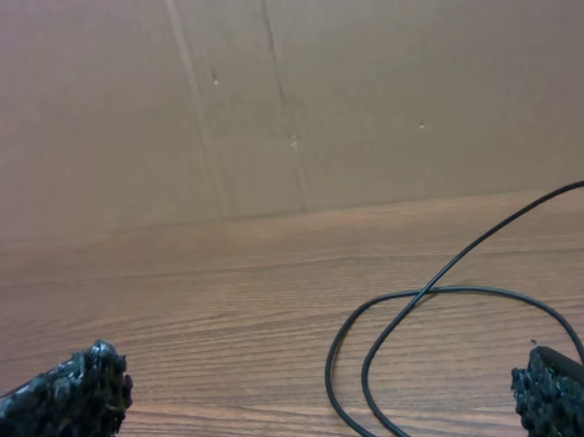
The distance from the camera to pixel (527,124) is 52 cm.
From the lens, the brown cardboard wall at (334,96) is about 58 cm away.
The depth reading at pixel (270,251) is 57 cm.
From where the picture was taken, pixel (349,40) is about 54 cm away.
